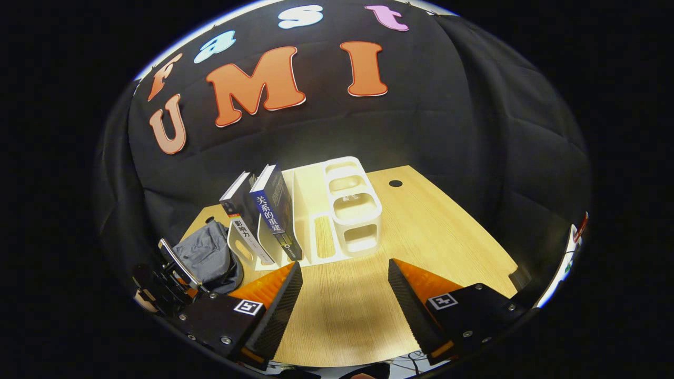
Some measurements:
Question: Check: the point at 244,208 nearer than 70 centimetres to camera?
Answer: yes

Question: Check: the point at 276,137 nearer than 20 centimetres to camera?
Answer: no

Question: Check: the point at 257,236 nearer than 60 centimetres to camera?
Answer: yes

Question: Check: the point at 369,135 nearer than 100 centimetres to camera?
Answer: yes

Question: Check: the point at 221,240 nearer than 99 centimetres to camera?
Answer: yes

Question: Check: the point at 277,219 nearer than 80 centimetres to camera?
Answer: yes

